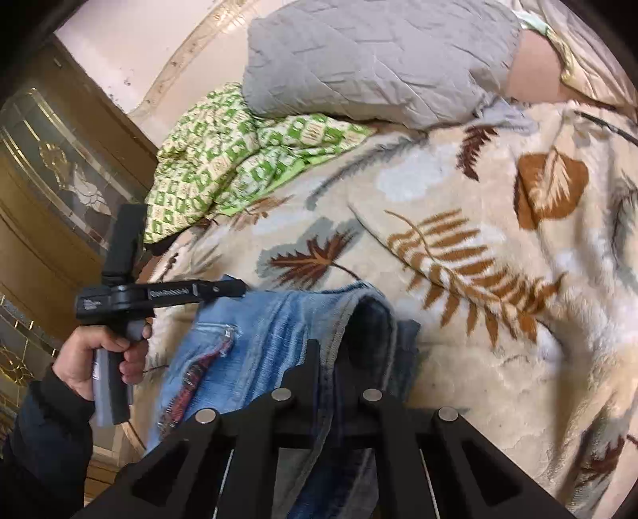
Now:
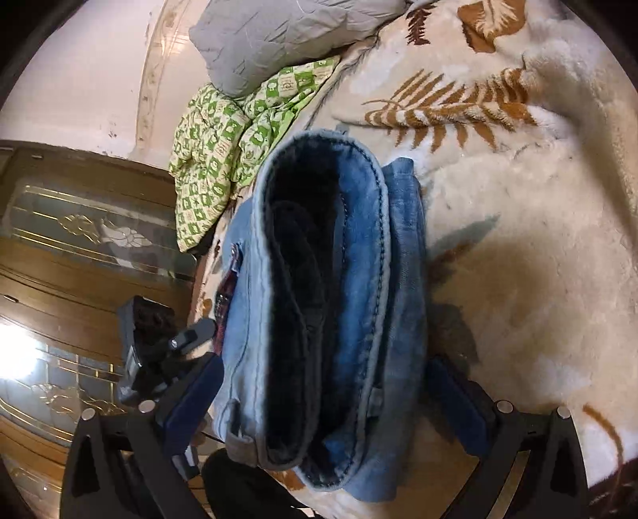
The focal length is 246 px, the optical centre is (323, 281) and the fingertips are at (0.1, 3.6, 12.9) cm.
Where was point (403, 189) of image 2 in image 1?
[406, 362]
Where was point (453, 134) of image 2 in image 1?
[464, 313]
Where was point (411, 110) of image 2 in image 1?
[438, 266]
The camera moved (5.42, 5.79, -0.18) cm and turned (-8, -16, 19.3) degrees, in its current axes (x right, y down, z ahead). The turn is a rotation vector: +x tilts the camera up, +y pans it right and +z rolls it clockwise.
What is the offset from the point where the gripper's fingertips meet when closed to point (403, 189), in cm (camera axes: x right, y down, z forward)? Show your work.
In image 1: (406, 362)
Lens distortion: small
With the camera's turn undone = (406, 362) rotated by (8, 16, -19.3) degrees = (508, 288)
Parallax in x = 508 - 403 = 105 px
Pixels from centre = 508 - 323 = 185 px
Depth = (focal length · move right - pixels from centre · move ahead) / parallax = (246 · 5.42 - 185 · (-0.18)) / 105 = (1333.32 - (-33.3)) / 105 = 1366.62 / 105 = 13.0 cm
Right of the camera ≈ 4.7 cm
Down from the camera ≈ -5.3 cm
Offset = (right, down, depth) - fingertips = (4.7, -5.3, 13.0) - (0.1, 3.6, 12.9) = (4.6, -8.9, 0.1) cm
Between the fingers? no
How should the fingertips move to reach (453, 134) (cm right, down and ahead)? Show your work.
In image 1: (464, 313)
Lens distortion: large, but it mostly cancels out here
With the camera's turn undone = (464, 313) rotated by (8, 16, -19.3) degrees = (574, 208)
Parallax in x = 574 - 453 = 121 px
Pixels from centre = 574 - 323 = 251 px
Depth = (focal length · move right - pixels from centre · move ahead) / parallax = (246 · 5.42 - 251 · (-0.18)) / 121 = (1333.32 - (-45.18)) / 121 = 1378.5 / 121 = 11.4 cm
Right of the camera ≈ 7.9 cm
Down from the camera ≈ -8.9 cm
Offset = (right, down, depth) - fingertips = (7.9, -8.9, 11.4) - (0.1, 3.6, 12.9) = (7.8, -12.5, -1.5) cm
Between the fingers? no
